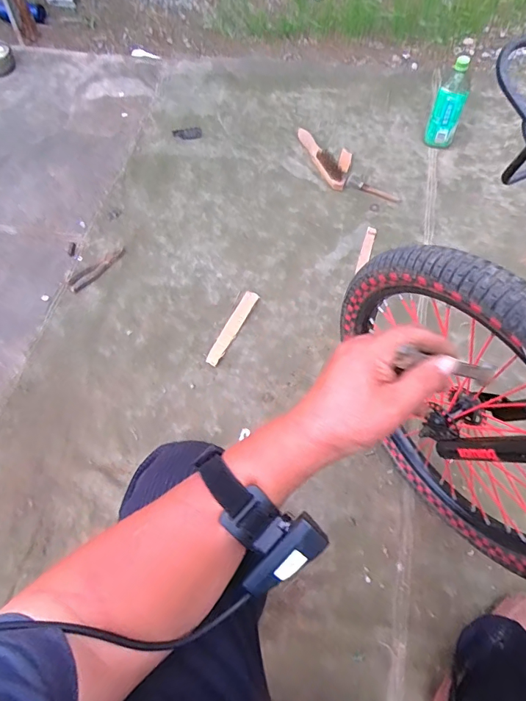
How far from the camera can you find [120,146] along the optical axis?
3.920 feet

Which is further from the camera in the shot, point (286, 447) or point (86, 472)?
point (86, 472)

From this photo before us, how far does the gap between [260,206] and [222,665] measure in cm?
97.1

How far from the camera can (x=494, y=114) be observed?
1180 millimetres

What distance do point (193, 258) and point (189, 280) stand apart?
61 millimetres

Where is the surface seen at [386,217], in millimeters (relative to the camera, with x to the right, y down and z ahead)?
(310, -333, 1061)

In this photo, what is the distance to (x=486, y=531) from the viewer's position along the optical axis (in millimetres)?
658

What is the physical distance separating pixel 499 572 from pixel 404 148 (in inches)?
40.70

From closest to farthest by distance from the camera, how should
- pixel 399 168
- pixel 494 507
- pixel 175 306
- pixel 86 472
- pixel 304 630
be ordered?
pixel 494 507, pixel 304 630, pixel 86 472, pixel 175 306, pixel 399 168

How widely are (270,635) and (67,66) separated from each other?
63.05 inches

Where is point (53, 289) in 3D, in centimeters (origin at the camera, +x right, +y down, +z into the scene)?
(-53.5, -15.5, 108.7)

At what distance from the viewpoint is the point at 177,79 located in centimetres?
129.7

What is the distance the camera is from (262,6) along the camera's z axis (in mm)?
1386

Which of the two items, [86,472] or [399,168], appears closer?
[86,472]

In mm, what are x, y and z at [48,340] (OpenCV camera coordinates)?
(-525, -24, 1041)

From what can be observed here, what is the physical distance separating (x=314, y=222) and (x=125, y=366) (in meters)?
0.58

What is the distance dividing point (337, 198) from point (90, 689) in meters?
1.07

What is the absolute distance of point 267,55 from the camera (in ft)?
4.38

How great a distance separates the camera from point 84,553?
0.30 meters

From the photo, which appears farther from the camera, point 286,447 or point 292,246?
point 292,246

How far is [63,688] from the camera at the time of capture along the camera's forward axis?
0.776ft

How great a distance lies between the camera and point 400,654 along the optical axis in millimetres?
689

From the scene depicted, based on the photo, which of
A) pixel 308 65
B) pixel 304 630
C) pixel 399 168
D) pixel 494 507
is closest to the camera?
pixel 494 507
